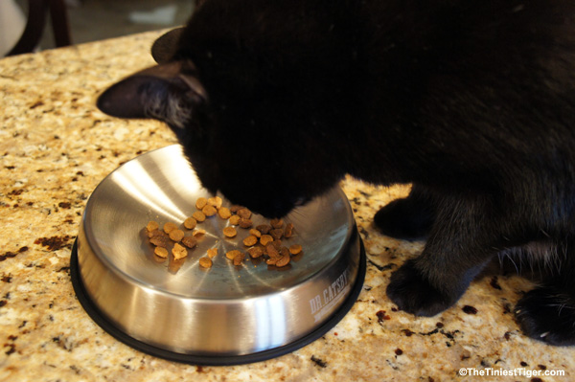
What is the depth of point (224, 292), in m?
0.295
